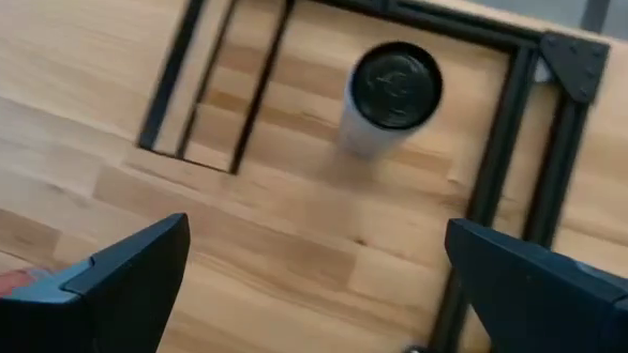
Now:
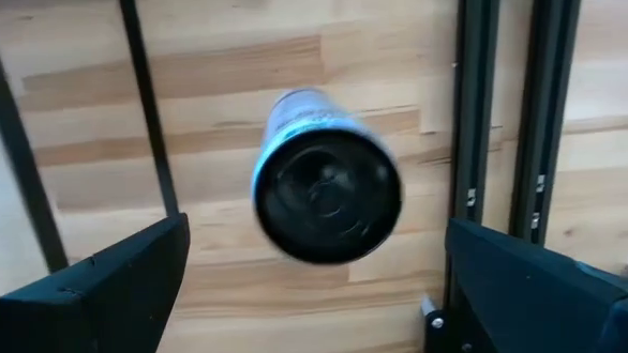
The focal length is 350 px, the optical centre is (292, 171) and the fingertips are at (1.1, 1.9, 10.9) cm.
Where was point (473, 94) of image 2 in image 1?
[495, 159]
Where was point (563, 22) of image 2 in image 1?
[572, 135]
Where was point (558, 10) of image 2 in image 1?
[569, 124]
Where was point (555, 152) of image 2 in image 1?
[552, 235]
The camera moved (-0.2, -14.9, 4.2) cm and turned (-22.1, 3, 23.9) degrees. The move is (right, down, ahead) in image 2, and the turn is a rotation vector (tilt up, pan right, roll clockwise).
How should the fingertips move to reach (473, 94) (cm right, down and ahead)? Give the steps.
Match in image 1: (495, 159)
Lens distortion: small
With the camera's turn undone = (495, 159) rotated by (22.1, -3, -23.9) degrees = (444, -70)
Disparity in y = -70 - 94 = -164 px
Pixels from centre = -70 - 171 = -241 px
Depth = (focal length * move down - pixels from centre * move ahead) / disparity = (350 * (-14.9) - (-241) * 4.2) / (-164) = (-5215 - (-1012.2)) / (-164) = -4202.8 / (-164) = 25.6 cm
Right of the camera = (x - centre x) * depth / focal length = (473 - 292) * 25.6 / 350 = 13.2 cm
Down from the camera = (y - centre y) * depth / focal length = (94 - 171) * 25.6 / 350 = -5.6 cm
Offset = (right, down, depth) - fingertips = (13.2, -5.6, 25.6) - (1.1, 1.9, 10.9) = (12.1, -7.5, 14.7) cm
Between the fingers? no
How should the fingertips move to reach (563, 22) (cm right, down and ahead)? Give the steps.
Match in image 1: (572, 135)
Lens distortion: small
With the camera's turn undone = (572, 135) rotated by (22.1, -3, -23.9) degrees = (520, -139)
Disparity in y = -139 - 22 = -161 px
Pixels from centre = -139 - 171 = -310 px
Depth = (focal length * move down - pixels from centre * move ahead) / disparity = (350 * (-14.9) - (-310) * 4.2) / (-161) = (-5215 - (-1302)) / (-161) = -3913 / (-161) = 24.3 cm
Right of the camera: about 19.0 cm
Down from the camera: about -10.5 cm
Offset = (right, down, depth) - fingertips = (19.0, -10.5, 24.3) - (1.1, 1.9, 10.9) = (17.9, -12.4, 13.4) cm
Between the fingers? no
